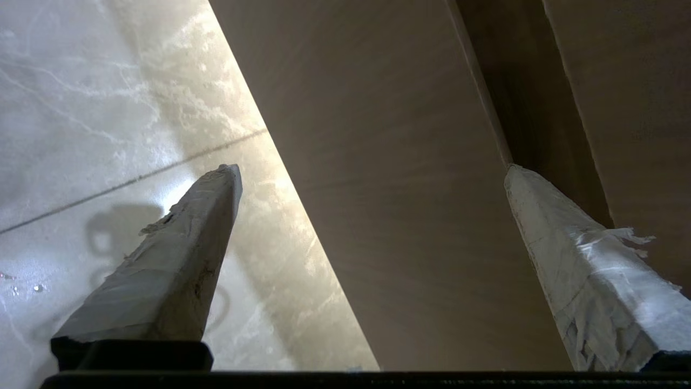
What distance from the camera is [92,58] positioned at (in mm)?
447

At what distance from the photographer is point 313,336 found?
54.1 cm

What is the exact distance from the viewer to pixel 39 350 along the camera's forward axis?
1.352 feet

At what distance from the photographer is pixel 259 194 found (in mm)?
520

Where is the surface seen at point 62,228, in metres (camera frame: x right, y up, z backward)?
(-0.344, -0.041, -0.424)

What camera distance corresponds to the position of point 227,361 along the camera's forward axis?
48.8cm

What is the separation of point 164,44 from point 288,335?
0.45m

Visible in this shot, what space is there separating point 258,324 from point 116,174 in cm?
27.7

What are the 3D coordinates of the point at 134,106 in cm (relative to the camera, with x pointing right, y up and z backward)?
(-28.1, 11.7, -46.2)

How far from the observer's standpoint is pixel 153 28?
47.8cm

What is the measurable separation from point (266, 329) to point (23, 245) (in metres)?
0.31

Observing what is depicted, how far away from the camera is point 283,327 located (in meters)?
0.52

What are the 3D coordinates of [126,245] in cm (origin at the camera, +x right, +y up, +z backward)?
(-28.3, -6.5, -44.9)

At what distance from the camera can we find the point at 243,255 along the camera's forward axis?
50.4cm

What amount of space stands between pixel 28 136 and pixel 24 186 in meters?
0.06

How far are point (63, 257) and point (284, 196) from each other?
0.28 metres

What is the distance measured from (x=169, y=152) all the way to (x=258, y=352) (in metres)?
0.31

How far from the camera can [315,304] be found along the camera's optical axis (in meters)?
0.54
